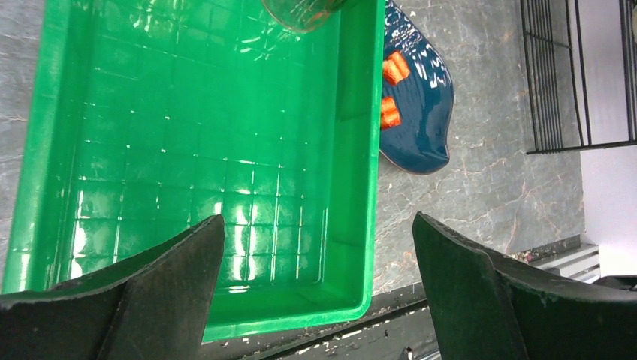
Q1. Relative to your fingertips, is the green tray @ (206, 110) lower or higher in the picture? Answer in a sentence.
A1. The green tray @ (206, 110) is higher in the picture.

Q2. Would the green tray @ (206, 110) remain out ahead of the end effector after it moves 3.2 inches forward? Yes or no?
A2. yes

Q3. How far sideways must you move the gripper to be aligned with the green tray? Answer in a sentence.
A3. With respect to the gripper tips, the lateral displacement of the green tray is 3.8 inches to the left.

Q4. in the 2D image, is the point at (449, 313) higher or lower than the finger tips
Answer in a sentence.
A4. In the 2D image, the point at (449, 313) appears lower than the finger tips.

